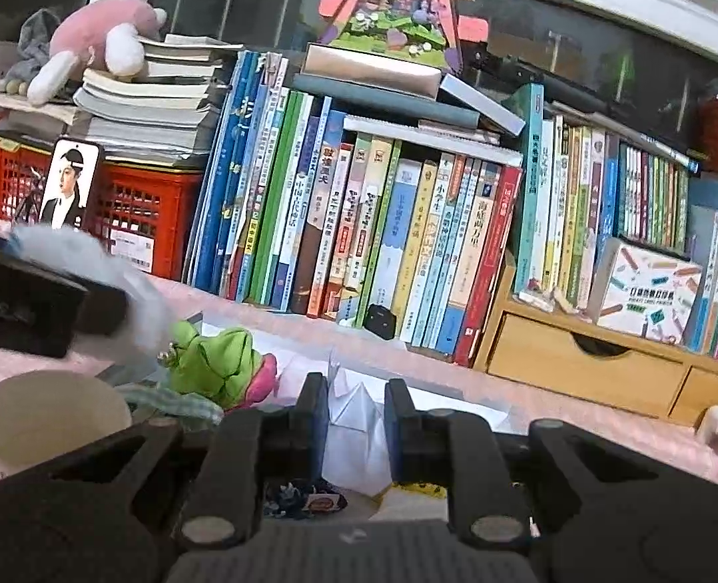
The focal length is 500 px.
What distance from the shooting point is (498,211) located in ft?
1.678

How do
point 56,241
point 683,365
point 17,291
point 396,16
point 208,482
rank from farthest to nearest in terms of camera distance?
point 396,16, point 683,365, point 56,241, point 17,291, point 208,482

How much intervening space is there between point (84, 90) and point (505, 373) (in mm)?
615

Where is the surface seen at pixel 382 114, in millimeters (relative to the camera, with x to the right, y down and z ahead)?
(27, -200, 539)

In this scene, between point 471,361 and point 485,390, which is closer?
point 485,390

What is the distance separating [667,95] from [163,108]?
0.769 meters

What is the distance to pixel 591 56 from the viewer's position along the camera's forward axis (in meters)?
0.679

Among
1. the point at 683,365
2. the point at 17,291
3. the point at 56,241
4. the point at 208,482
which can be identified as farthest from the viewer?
the point at 683,365

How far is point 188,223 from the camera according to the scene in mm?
573

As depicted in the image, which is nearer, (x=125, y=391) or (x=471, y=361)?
(x=125, y=391)

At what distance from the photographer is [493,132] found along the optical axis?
1.693ft

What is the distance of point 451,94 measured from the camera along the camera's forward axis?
0.510 m

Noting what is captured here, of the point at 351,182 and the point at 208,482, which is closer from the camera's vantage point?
the point at 208,482

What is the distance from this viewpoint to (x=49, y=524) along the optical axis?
0.051 meters

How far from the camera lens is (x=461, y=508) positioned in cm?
6.3

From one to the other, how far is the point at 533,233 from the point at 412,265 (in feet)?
0.482

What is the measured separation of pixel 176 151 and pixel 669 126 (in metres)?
0.757

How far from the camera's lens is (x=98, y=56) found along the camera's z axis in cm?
52.1

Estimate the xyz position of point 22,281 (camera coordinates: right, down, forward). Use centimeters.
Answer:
(-8.6, -0.2, 10.6)

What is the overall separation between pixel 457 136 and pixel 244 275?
29.9 cm

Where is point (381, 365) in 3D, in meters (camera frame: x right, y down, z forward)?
(0.024, 0.076, 0.513)

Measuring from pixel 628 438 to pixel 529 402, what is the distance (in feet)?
0.384

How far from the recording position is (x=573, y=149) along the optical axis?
0.528 metres
